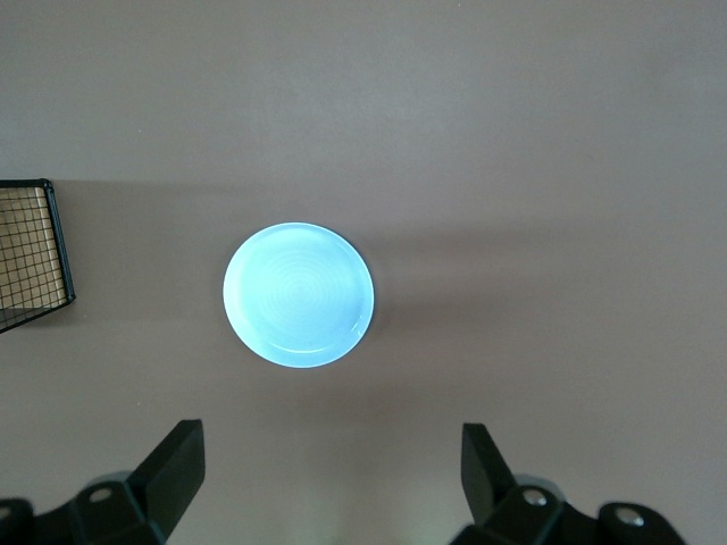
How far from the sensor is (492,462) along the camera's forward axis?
0.395 feet

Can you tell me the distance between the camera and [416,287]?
54.9 centimetres

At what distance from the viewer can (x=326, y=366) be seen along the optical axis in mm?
579

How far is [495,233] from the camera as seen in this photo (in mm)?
528

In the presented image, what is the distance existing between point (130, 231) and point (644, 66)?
63.0 cm

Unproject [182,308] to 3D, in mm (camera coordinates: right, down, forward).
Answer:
(-239, 44, 569)

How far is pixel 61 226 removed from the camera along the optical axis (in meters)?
0.549

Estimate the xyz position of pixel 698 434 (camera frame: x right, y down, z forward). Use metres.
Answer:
(0.440, 0.213, 0.578)

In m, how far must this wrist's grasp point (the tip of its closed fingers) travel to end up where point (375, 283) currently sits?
0.390

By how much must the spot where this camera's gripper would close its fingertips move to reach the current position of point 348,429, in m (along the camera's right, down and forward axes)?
(-0.014, 0.153, 0.436)

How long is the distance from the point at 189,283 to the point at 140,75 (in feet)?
0.822

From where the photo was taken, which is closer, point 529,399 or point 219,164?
point 219,164

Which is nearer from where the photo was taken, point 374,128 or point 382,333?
point 374,128

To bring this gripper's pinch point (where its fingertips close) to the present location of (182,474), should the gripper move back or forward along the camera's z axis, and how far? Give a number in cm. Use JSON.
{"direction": "back", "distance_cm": 3.1}

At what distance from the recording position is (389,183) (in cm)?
52.0

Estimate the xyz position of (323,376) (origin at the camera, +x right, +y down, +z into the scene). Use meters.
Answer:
(-0.057, 0.135, 0.583)

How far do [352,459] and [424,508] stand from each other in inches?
5.04

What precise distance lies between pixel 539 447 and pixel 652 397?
0.524ft

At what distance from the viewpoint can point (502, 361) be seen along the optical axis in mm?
566

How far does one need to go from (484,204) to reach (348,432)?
350 millimetres

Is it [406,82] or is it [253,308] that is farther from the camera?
[253,308]

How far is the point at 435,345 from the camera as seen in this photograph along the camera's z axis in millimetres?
565

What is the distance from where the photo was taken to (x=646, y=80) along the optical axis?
0.481 m

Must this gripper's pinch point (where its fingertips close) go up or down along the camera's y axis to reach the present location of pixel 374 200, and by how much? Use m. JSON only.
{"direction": "up", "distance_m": 0.148}

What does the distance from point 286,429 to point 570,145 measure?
0.510m
